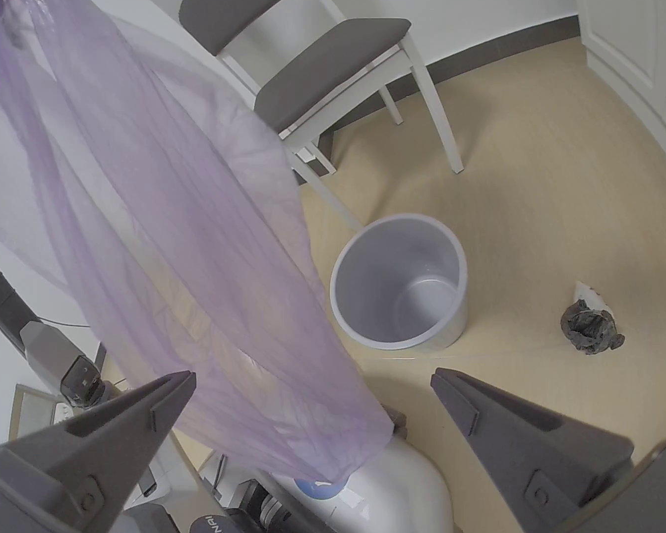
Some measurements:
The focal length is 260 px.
Input: Can you tell how far point (515, 318) is from the camera? Report lengths in centimeters. Just the number.
Output: 46.1
Input: Can you tell how far point (334, 49) is from the camera? Report lengths in centimeters. Just the number.
Output: 45.3
Input: Can you tell how far point (393, 283) is from the camera? Report lengths in centimeters. Just the number.
Output: 59.8
Input: Can you tell how far point (508, 297) is from the camera? Report lengths in centimeters. Just the number.
Output: 48.5
